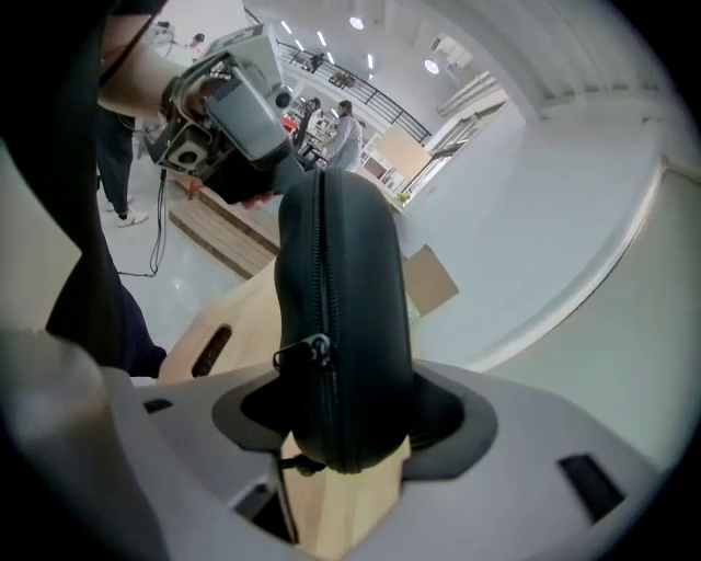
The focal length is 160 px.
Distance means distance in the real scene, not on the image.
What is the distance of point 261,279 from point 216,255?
1.036 metres

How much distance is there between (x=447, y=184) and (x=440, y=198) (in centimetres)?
27.6

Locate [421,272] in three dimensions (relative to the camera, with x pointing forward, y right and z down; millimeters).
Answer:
(1145, 519, -34)

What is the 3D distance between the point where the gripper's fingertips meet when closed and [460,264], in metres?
1.034

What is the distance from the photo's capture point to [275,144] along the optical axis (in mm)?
73

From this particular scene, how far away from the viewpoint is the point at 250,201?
150mm

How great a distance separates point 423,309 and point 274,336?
851 millimetres

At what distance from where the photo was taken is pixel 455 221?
1145 millimetres

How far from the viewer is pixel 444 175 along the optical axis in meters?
1.849

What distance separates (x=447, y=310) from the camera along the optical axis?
2.569ft

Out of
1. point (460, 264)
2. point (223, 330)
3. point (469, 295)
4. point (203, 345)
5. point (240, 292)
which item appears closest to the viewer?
point (203, 345)

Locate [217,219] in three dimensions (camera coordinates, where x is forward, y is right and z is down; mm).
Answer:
(1154, -1131, -490)

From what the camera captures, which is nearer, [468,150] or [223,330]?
[223,330]

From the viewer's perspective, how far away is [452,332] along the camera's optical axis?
67.8 centimetres

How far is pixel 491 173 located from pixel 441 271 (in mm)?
1031

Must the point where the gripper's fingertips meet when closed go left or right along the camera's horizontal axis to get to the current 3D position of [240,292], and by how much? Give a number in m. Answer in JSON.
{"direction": "left", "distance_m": 0.240}

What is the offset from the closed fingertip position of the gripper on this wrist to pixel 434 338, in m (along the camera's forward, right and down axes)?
(0.638, 0.429, 0.251)

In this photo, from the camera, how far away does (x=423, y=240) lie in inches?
55.64

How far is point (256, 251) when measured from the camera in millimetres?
1258

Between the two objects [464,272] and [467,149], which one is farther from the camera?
[467,149]

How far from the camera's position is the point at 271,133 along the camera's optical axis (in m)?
0.068

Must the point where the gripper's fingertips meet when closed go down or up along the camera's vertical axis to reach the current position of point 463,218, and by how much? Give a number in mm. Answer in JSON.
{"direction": "up", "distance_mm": 496}

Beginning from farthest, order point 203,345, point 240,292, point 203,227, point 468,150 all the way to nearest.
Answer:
point 468,150 → point 203,227 → point 240,292 → point 203,345

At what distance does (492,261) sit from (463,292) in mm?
219

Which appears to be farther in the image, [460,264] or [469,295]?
[460,264]

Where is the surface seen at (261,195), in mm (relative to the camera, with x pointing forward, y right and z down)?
(146, -89, -82)

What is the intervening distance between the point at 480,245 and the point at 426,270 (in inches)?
15.43
